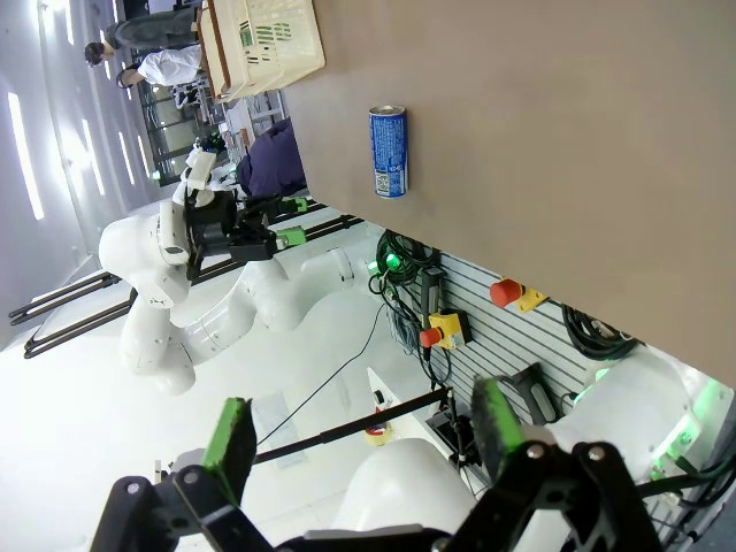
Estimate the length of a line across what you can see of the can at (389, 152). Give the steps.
Actual size ≈ 4.9 cm
Edge pixels: (373, 153), (406, 151)
Apparent size = sqrt((406 - 373)^2 + (153 - 151)^2) = 33 px
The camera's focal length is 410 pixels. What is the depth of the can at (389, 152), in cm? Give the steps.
Depth = focal length * actual size / apparent size = 410 * 4.9 / 33 = 60.9 cm
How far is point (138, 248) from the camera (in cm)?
56.4
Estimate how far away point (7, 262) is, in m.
2.099
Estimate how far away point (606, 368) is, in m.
0.511
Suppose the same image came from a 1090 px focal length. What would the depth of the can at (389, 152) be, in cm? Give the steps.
Depth = focal length * actual size / apparent size = 1090 * 4.9 / 33 = 161.8 cm
